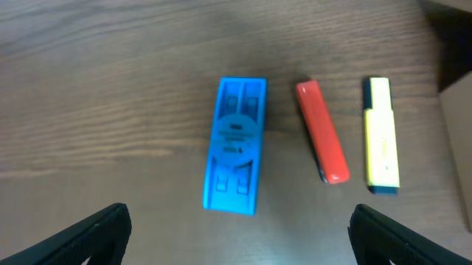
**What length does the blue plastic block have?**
approx. 14.4 centimeters

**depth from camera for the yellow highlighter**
approx. 22.8 centimeters

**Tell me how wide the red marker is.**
approx. 2.2 centimeters

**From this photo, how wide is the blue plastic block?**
approx. 5.2 centimeters

